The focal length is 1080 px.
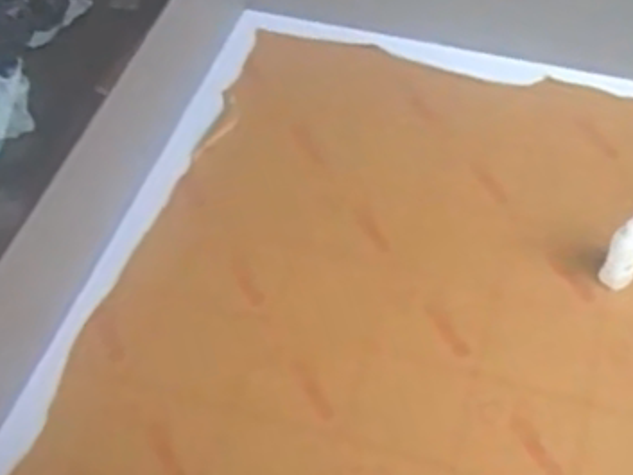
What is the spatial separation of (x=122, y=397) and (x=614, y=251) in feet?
1.52

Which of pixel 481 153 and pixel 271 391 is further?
pixel 481 153

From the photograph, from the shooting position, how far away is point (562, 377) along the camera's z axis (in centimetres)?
96.9

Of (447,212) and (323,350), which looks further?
(447,212)

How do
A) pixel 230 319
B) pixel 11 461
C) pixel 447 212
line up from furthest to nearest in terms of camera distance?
pixel 447 212, pixel 230 319, pixel 11 461

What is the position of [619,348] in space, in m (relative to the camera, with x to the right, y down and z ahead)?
(0.273, 0.100, 0.988)

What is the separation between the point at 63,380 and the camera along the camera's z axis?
3.111 feet

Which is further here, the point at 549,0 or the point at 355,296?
the point at 549,0

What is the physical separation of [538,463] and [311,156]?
40.8 cm

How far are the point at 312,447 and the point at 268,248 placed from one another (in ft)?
0.74

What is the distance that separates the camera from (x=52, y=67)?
123.4 centimetres

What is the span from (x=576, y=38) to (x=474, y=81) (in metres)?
0.12

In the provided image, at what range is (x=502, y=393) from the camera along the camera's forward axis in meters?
0.96

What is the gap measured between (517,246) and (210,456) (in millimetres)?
372

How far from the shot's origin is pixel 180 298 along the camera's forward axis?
1.01 metres

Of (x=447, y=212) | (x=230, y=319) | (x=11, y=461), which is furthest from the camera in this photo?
(x=447, y=212)

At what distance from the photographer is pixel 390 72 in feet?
4.03

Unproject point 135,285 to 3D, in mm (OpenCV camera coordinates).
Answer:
(-169, 45, 1010)

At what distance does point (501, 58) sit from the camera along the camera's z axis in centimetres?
122.7

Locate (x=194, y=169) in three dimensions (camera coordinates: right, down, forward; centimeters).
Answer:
(-12.6, -7.1, 111.8)

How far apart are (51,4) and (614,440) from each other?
0.77 meters

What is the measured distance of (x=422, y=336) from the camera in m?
1.01
